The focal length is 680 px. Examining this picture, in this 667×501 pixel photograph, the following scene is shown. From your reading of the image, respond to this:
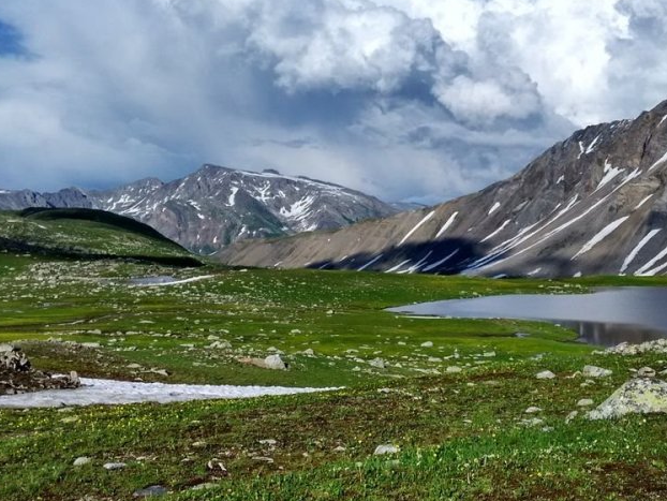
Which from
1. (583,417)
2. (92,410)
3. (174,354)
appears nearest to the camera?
(583,417)

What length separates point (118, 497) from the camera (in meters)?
18.3

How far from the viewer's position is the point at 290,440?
80.6 feet

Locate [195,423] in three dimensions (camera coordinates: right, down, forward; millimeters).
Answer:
(-5430, 6928, 27918)

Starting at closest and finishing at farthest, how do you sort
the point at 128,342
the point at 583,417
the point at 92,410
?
the point at 583,417
the point at 92,410
the point at 128,342

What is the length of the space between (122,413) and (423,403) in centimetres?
1353

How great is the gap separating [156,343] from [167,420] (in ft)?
139

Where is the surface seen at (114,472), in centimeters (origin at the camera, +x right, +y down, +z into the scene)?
(-627, 643, 2046)

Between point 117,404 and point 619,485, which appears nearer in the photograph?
point 619,485

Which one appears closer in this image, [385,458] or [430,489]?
[430,489]

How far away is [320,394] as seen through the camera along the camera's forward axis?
34885 mm

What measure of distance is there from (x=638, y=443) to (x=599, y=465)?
278cm

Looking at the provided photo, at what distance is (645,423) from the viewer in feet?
73.0

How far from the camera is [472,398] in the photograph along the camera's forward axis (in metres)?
32.0

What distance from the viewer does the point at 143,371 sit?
48.6 m

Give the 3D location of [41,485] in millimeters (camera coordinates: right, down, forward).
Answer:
(-7846, 6381, 19394)

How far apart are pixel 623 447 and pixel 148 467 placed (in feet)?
46.7

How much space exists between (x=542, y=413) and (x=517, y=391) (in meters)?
6.18

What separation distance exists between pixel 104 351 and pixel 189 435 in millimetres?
34912

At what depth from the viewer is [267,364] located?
52.6 metres

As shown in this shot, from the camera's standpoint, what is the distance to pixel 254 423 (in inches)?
1093

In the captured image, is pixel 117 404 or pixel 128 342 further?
pixel 128 342

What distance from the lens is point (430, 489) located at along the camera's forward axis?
16942 millimetres
